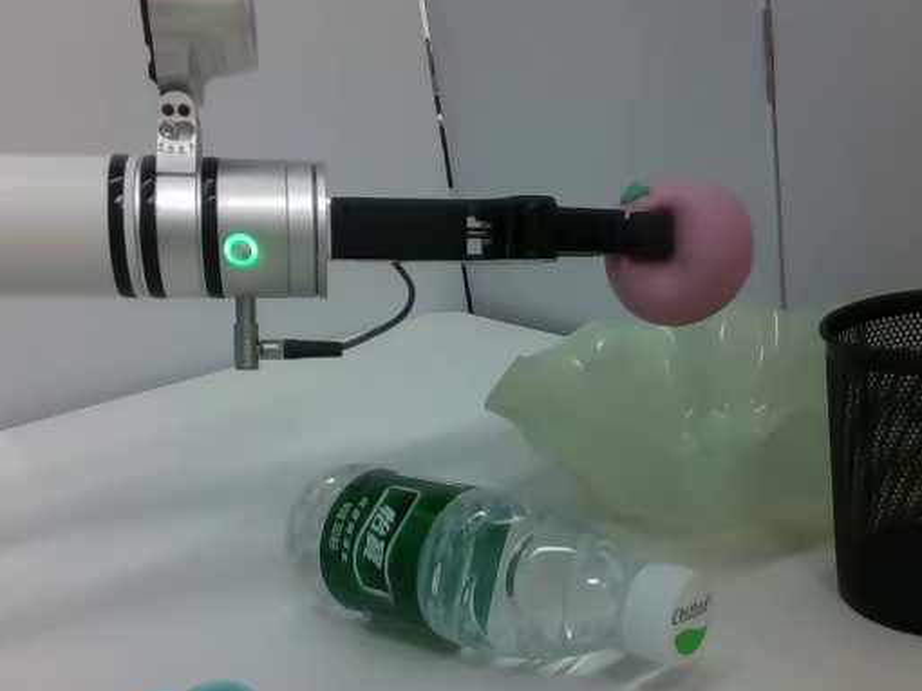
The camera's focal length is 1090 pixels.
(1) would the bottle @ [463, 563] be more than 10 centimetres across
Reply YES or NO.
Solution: NO
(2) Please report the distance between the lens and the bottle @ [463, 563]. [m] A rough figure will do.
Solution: 0.38 metres
